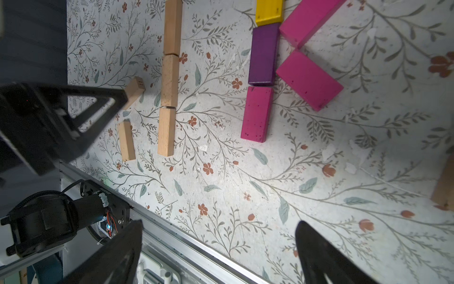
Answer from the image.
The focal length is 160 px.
From the camera's view, which side of the yellow block at pixel x=265, y=12 faces away from the angled tan block at pixel x=166, y=131, left or right, so a sideways reach there won't hit the angled tan block at pixel x=166, y=131?
Answer:
Right
Under the convention that brightness falls off with distance from the lens in a depth image, which object shows up more brightly, the angled tan block at pixel x=166, y=131 or the purple block at pixel x=265, y=33?
Answer:
The purple block
With x increasing to the right across the image, is the x-coordinate of the angled tan block at pixel x=166, y=131 greater than that of the yellow block at pixel x=265, y=12?
Answer:
No
If they were exactly equal in size, which would fill more of the frame: the angled tan block at pixel x=166, y=131 or the yellow block at pixel x=265, y=12?
Answer:
The yellow block
If you read the image row by row starting at the top edge, which of the yellow block at pixel x=265, y=12 or the angled tan block at pixel x=166, y=131 comes up first?
Answer:
The yellow block
